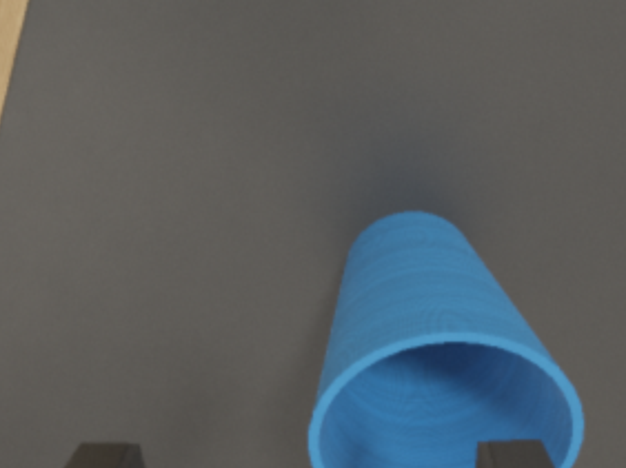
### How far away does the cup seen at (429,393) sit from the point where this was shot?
24.4 cm

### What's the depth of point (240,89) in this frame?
24.5 cm

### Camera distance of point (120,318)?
29.3 cm

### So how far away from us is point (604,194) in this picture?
25.7 cm

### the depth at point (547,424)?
19.2 cm

